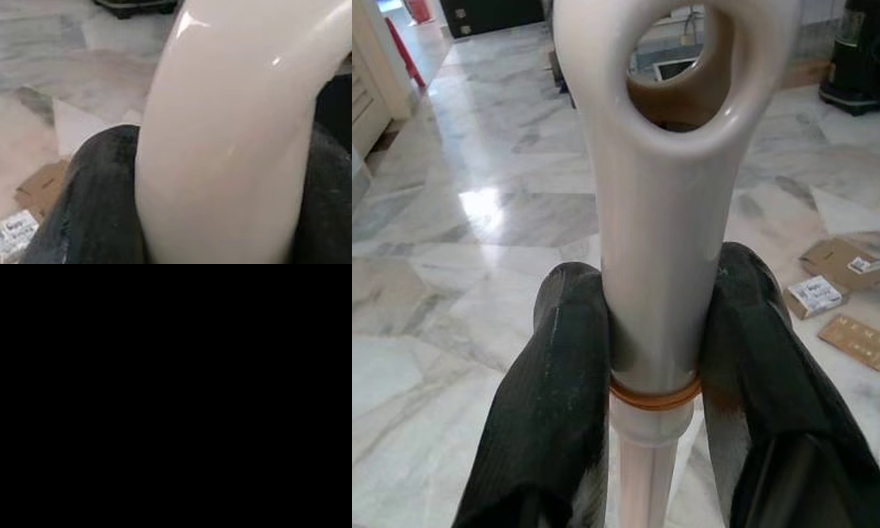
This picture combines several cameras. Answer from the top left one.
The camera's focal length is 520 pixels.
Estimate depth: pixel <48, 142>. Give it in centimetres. 122.2 cm.
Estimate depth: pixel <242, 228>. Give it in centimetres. 6.0 cm.
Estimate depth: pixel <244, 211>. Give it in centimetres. 5.9 cm.
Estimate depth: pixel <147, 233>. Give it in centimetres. 6.3 cm.
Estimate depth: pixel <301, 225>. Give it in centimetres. 6.8 cm.
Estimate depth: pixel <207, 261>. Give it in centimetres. 6.2 cm.
